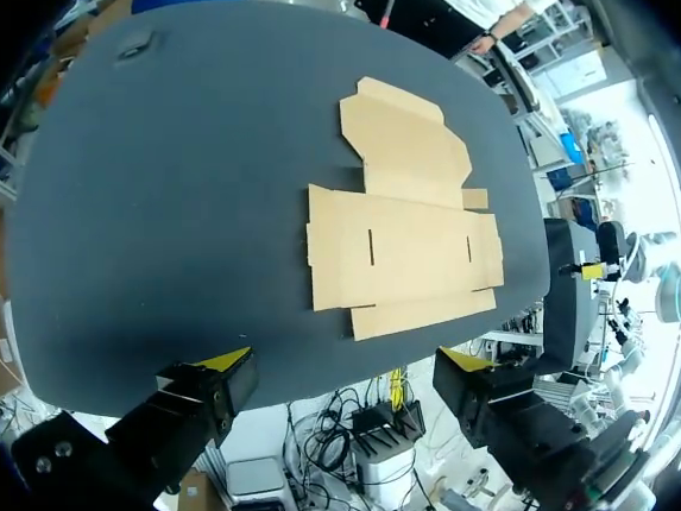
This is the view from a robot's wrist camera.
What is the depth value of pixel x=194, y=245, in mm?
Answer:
220
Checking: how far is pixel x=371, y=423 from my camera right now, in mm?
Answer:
935
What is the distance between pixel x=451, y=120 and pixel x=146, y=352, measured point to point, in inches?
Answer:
24.2
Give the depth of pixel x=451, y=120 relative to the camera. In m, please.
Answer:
0.425
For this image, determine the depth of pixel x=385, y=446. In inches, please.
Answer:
32.1
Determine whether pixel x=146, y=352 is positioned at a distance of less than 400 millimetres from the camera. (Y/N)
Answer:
Y
